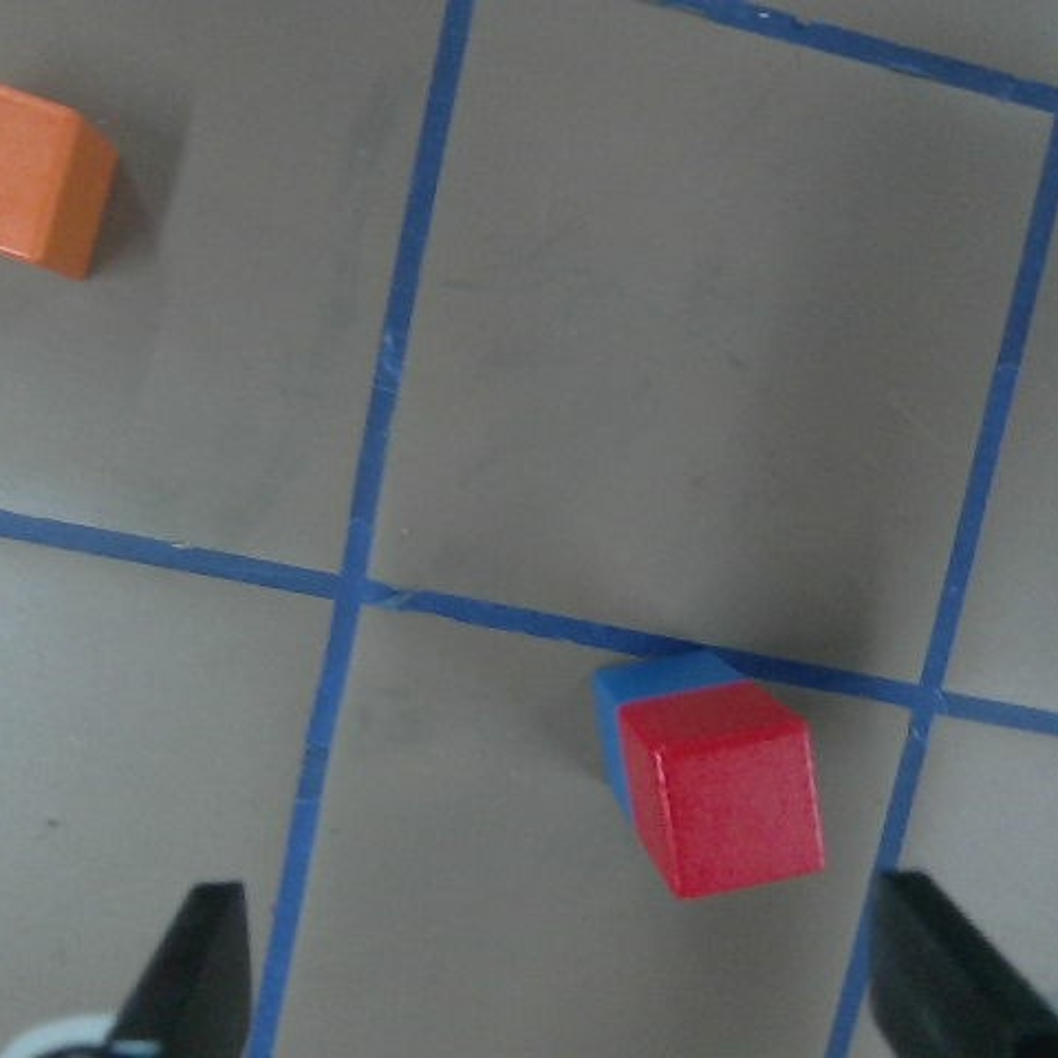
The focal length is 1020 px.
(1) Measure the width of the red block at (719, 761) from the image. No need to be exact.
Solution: 60 millimeters
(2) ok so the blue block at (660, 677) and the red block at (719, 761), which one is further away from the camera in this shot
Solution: the blue block
